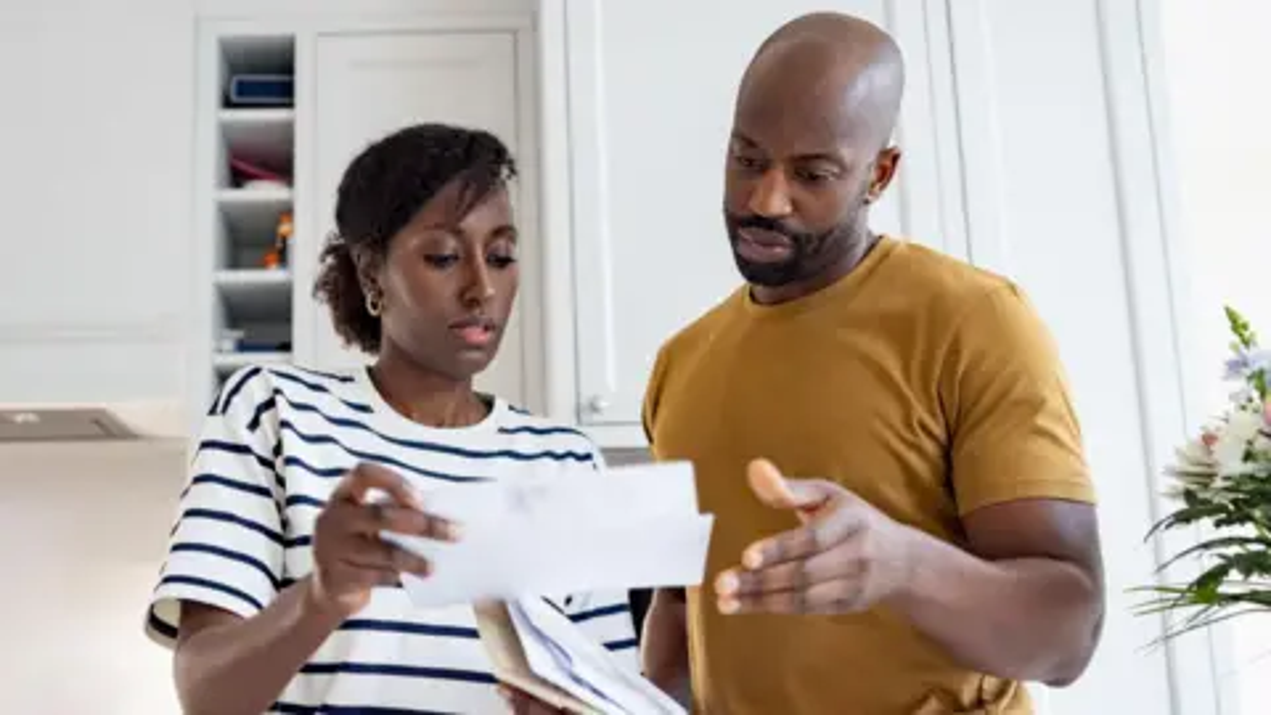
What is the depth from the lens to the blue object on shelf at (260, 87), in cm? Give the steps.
Edge pixels: (226, 90), (293, 90)
Real size across the line of sight: about 11.5 cm
Size in pixels = 293 - 226 = 67 px
Focal length: about 1440 px
Depth = focal length * real size / size in pixels = 1440 * 11.5 / 67 = 247.2 cm
